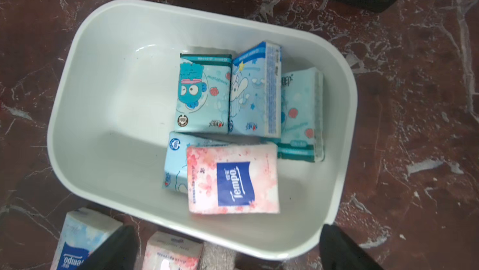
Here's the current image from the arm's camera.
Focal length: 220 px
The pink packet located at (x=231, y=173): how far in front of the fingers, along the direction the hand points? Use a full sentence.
The gripper's remaining advance to be level with the pink packet located at (x=231, y=173) is 73 mm.

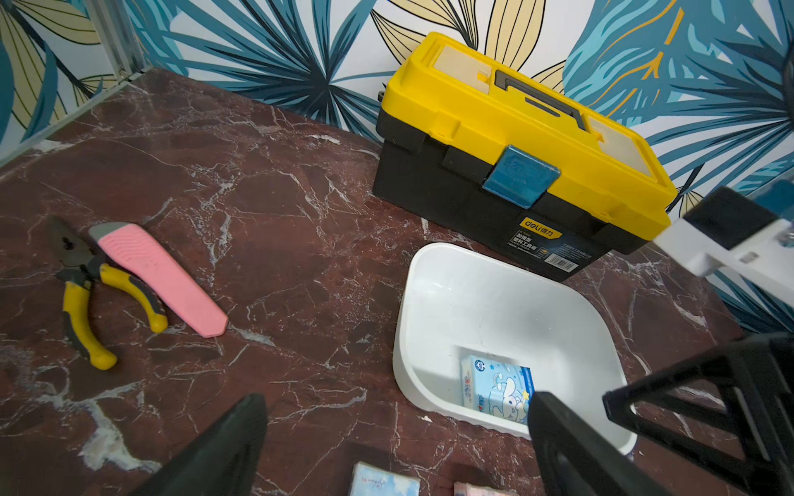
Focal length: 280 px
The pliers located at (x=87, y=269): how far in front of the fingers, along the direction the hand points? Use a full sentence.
The gripper's remaining advance to be level with the pliers located at (x=87, y=269) is 151 mm.

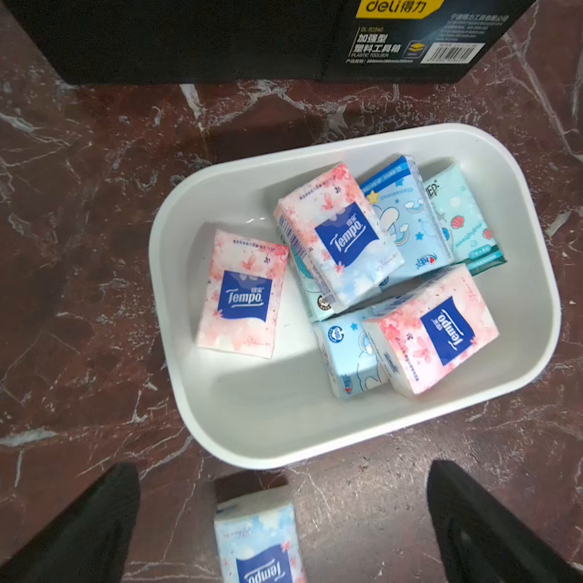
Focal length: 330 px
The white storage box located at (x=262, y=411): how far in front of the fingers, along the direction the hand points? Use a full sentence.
The gripper's remaining advance to be level with the white storage box located at (x=262, y=411) is 102 mm.

